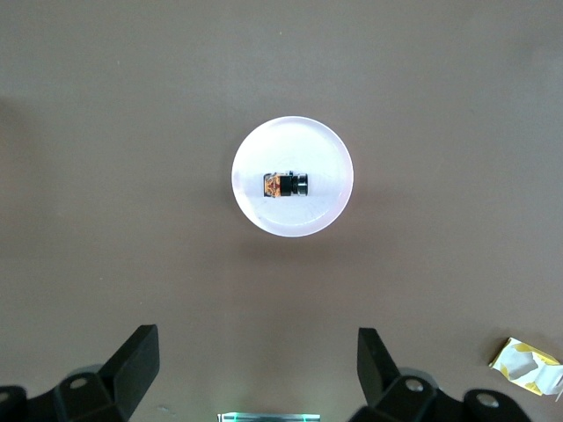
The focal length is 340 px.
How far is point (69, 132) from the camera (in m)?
0.514
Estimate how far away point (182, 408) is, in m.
0.642
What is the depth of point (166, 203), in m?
0.542
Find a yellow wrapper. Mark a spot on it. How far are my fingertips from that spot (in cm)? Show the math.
Where the fingertips would meet: at (261, 336), depth ≈ 16.4 cm
Yellow wrapper: at (526, 367), depth ≈ 59.4 cm
Forward = object depth − fingertip depth = 59.4 − 16.4 = 43.0 cm
Right of the fingertips ≈ 43.9 cm
Down from the fingertips ≈ 21.3 cm
Total distance = √(forward² + right² + down²) = √(43.0² + 43.9² + 21.3²) = 65.0 cm
